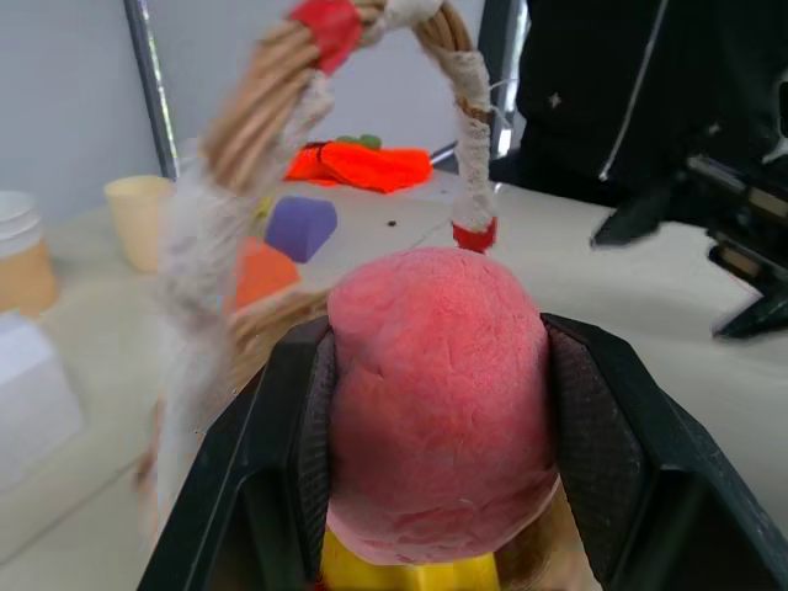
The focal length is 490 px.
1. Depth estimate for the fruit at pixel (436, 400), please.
~0.077 m
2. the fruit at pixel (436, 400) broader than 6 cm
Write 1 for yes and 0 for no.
0
